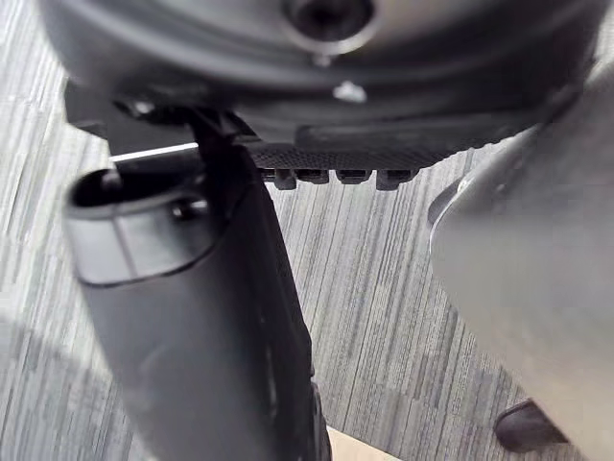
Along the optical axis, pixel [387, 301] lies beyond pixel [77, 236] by 603 millimetres.
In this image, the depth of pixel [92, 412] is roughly 833 millimetres.
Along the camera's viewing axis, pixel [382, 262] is 658 millimetres out.
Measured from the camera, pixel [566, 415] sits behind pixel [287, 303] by 24 millimetres.
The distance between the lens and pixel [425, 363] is 610 millimetres.
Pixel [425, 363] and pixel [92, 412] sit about 933 millimetres from each other.
